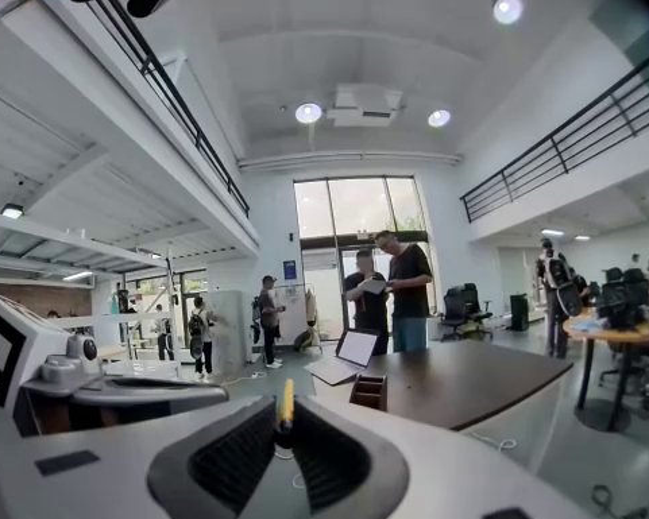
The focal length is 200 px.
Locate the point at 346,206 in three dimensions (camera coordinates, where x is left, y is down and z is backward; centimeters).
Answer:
(-56.2, -134.1, -526.3)

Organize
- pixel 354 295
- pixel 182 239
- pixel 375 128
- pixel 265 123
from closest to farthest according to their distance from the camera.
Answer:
pixel 354 295 → pixel 182 239 → pixel 265 123 → pixel 375 128

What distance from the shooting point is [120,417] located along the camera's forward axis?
61 millimetres

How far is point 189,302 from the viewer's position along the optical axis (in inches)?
167.45

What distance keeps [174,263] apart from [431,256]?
251.24 inches

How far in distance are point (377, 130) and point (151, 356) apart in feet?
27.14

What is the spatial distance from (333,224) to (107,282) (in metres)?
6.22

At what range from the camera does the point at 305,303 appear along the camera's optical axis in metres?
4.17

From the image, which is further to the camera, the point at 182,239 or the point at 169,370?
the point at 182,239

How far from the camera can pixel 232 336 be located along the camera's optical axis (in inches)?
142.25

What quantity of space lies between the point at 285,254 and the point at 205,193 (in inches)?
100.59

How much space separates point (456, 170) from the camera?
17.902ft

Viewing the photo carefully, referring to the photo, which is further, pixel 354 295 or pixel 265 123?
pixel 265 123

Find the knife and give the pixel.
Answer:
(285, 406)

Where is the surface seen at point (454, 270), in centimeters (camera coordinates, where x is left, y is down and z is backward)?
(-327.7, 19.1, -489.1)

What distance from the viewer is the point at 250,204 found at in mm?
4616

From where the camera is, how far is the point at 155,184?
4.697 feet

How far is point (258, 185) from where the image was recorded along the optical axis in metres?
4.75
